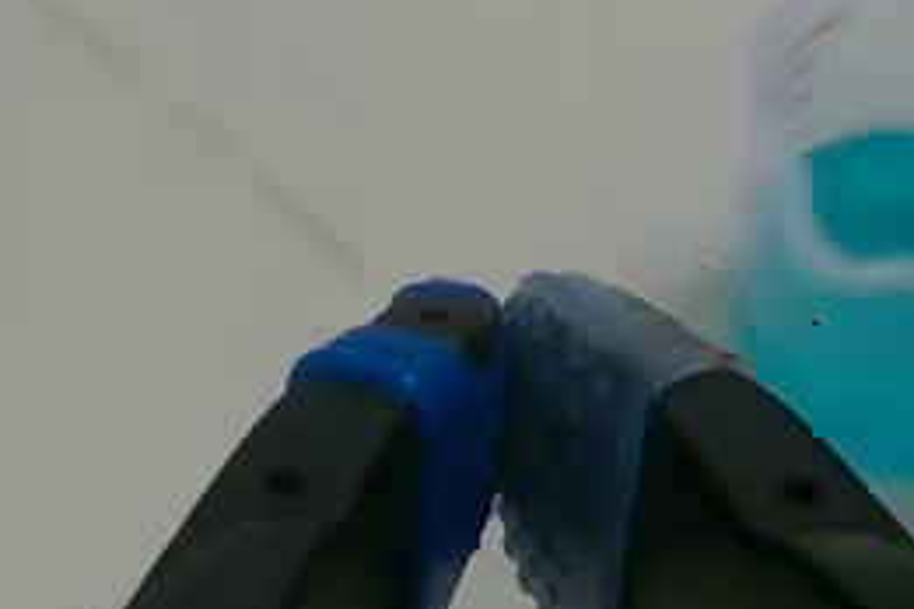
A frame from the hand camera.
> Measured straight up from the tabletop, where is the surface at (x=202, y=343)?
About 0.0cm
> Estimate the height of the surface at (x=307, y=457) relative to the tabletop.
About 20.4cm
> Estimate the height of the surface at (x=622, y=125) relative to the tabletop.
About 0.0cm
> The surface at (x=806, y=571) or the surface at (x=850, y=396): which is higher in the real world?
The surface at (x=806, y=571)
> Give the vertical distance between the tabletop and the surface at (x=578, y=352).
About 19.1cm
